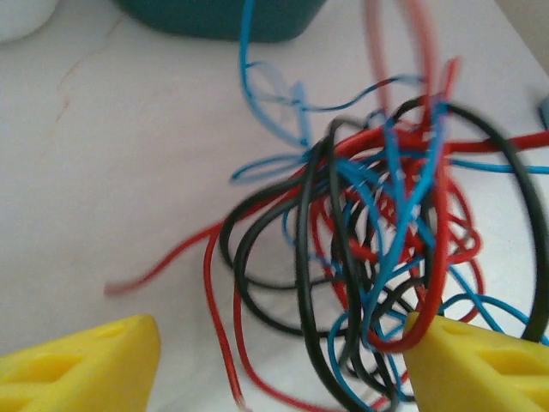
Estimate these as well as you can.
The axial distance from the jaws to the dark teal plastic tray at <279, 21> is 17.3 cm.
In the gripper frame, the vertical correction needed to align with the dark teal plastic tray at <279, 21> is 8.5 cm up.
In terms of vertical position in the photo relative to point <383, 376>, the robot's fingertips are further up.
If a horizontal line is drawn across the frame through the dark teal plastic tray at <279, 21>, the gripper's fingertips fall below it.
